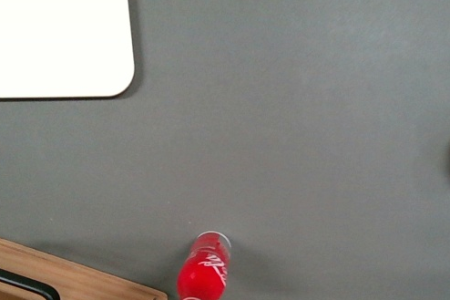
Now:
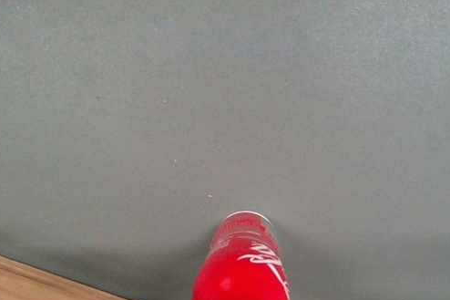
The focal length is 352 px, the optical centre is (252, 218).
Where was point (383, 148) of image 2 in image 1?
[293, 193]
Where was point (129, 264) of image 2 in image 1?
[141, 263]
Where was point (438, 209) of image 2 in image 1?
[330, 229]
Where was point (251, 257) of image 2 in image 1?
[205, 263]
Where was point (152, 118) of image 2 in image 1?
[154, 178]
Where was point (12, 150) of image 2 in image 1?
[71, 197]
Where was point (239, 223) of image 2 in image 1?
[205, 241]
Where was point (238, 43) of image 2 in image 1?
[203, 135]
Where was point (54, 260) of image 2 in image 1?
[95, 261]
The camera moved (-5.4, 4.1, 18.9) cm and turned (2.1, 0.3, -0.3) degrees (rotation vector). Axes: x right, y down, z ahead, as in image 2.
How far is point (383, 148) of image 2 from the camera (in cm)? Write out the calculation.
Match in image 1: (293, 193)
Lens distortion: small
With the camera's turn undone = (293, 193) rotated by (-2.1, -0.3, 0.3) degrees = (291, 206)
Disparity in x = 291 - 383 = -92 px
Pixels from centre = 291 - 252 = 39 px
Depth = (focal length × move right - pixels from centre × move ahead) / disparity = (352 × (-5.4) - 39 × 18.9) / (-92) = (-1900.8 - 737.1) / (-92) = -2637.9 / (-92) = 28.7 cm
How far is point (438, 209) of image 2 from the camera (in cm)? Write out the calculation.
Match in image 1: (330, 229)
Lens distortion: small
With the camera's turn undone = (330, 229) rotated by (-2.1, -0.3, 0.3) degrees = (328, 242)
Disparity in x = 328 - 438 = -110 px
Pixels from centre = 328 - 252 = 76 px
Depth = (focal length × move right - pixels from centre × move ahead) / disparity = (352 × (-5.4) - 76 × 18.9) / (-110) = (-1900.8 - 1436.4) / (-110) = -3337.2 / (-110) = 30.3 cm
